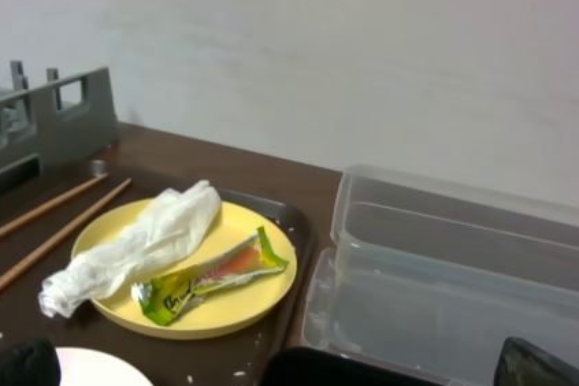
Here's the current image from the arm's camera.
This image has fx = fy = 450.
the green-and-yellow wrapper at (170, 294) ahead of fingertips along the gripper's pointing direction ... 21 cm.
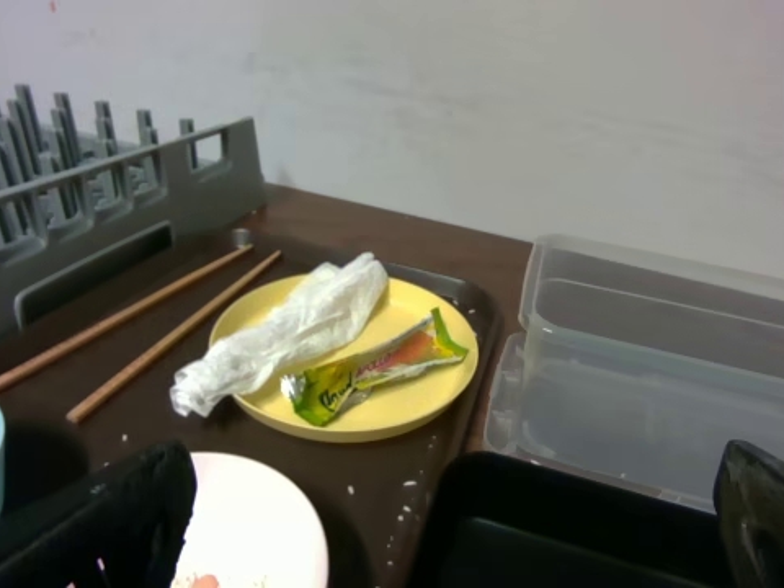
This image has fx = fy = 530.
the dish rack at (57, 201) ahead of fingertips along the gripper's pointing direction ... 29 cm.
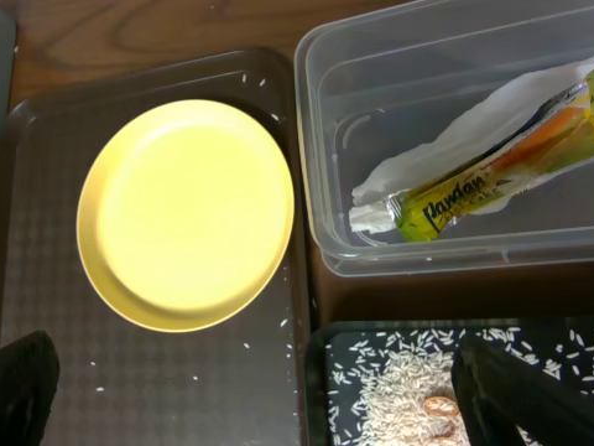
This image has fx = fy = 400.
the green-and-yellow wrapper at (577, 130) ahead of fingertips along the gripper's pointing direction ... 15 cm.
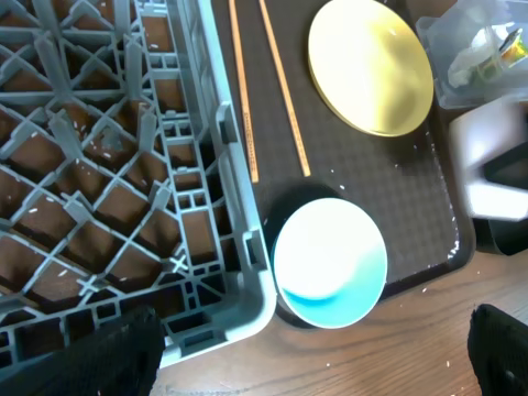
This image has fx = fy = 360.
the yellow plate at (370, 65) ahead of fingertips along the gripper's pointing direction ... 41 cm.
